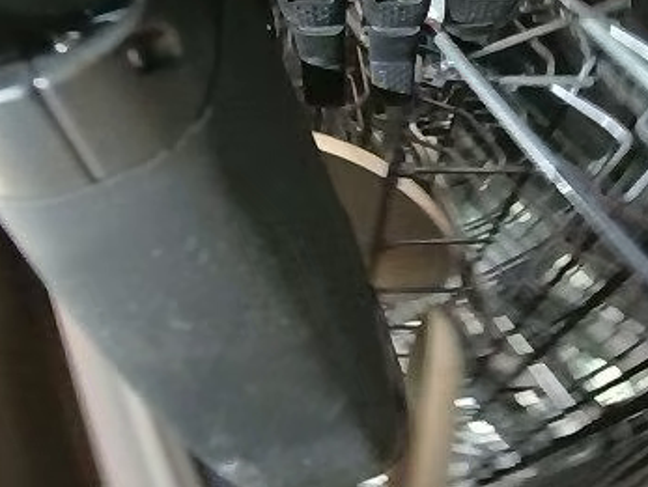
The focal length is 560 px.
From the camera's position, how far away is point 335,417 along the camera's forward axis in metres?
0.083

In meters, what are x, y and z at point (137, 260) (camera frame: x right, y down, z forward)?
(-0.017, 0.001, 0.053)

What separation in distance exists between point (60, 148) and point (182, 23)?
0.014m

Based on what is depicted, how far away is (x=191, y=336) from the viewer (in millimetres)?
64

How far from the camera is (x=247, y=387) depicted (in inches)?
2.91

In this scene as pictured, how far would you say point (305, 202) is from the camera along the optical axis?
66 mm

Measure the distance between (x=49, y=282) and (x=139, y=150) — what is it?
0.016 meters

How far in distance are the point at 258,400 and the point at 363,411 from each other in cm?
1.9

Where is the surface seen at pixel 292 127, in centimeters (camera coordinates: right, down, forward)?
(-0.4, -1.3, 6.3)

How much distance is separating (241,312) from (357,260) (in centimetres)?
2.2

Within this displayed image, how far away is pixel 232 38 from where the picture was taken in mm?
52

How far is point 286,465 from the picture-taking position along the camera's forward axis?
0.087m

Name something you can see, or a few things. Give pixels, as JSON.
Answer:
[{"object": "beige plate", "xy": [417, 469]}, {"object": "wire dishwasher rack", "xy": [637, 226]}]

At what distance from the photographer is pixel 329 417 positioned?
3.28 inches

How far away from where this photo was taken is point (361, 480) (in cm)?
9.7
